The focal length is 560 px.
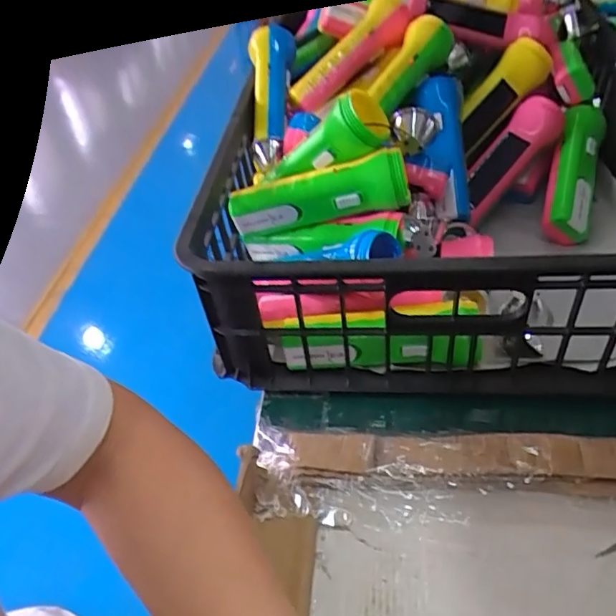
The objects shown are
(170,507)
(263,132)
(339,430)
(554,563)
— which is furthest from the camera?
(263,132)

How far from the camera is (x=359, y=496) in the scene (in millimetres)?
386

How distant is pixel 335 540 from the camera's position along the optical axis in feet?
1.228

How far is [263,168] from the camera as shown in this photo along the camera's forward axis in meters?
0.559

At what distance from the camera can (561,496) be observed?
36.8 cm

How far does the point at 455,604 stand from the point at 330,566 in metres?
0.079

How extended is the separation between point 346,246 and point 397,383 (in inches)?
4.67

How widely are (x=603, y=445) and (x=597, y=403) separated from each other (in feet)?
0.150

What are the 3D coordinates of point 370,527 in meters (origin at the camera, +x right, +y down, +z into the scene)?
(0.042, 0.148, 0.376)

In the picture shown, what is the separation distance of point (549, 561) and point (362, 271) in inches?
8.49

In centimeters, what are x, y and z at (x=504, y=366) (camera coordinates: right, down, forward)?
(15.8, 4.7, 44.8)

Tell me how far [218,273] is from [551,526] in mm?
274

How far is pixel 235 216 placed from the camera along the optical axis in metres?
0.499

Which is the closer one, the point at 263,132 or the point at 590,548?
the point at 590,548

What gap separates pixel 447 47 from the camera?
1.791 ft

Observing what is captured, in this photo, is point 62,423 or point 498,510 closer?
point 62,423

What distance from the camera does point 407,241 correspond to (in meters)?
0.466

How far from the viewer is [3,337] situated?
10.54 inches

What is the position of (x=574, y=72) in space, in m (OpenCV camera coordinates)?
(0.277, -0.245, 0.581)

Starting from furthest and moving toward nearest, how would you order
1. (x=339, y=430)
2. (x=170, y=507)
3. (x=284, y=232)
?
(x=284, y=232), (x=339, y=430), (x=170, y=507)

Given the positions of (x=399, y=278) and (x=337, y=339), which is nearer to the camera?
(x=399, y=278)

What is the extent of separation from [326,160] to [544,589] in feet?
1.158

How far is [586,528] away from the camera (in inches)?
14.05
